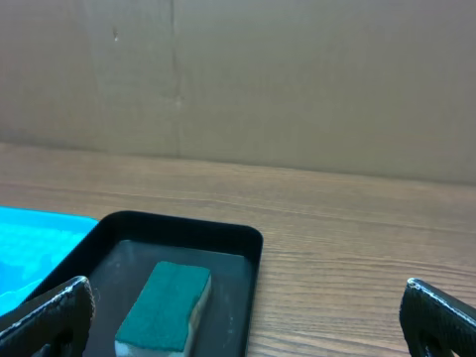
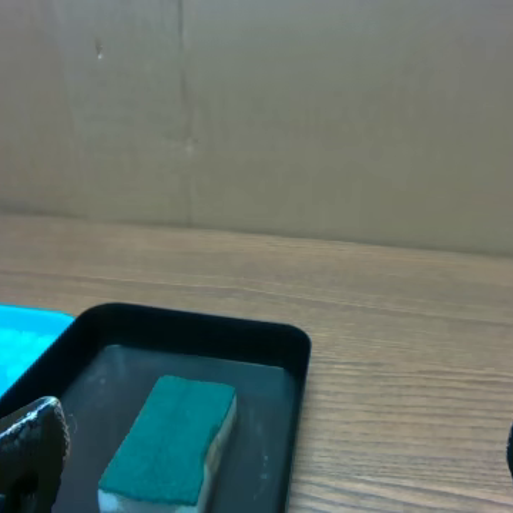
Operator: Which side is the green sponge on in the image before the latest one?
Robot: left
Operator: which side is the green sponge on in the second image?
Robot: left
